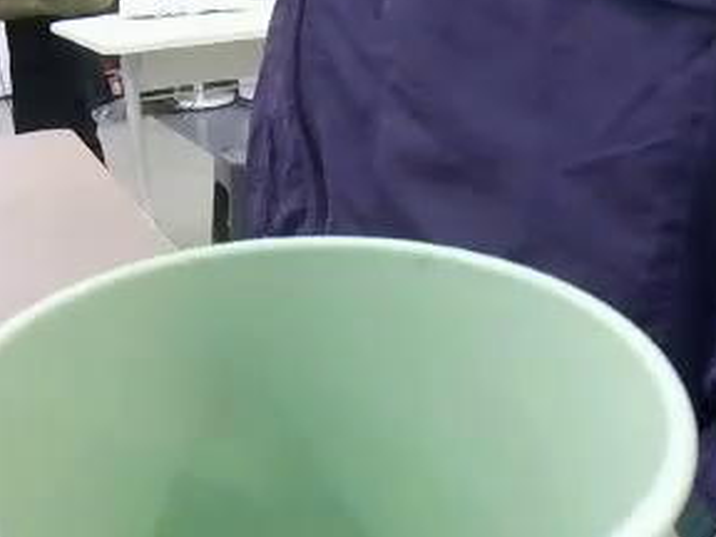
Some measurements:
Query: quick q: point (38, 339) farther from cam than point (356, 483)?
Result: No
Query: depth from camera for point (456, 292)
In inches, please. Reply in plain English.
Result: Close to 4.4 inches.
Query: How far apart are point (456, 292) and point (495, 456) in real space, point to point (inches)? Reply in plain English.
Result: roughly 0.9 inches
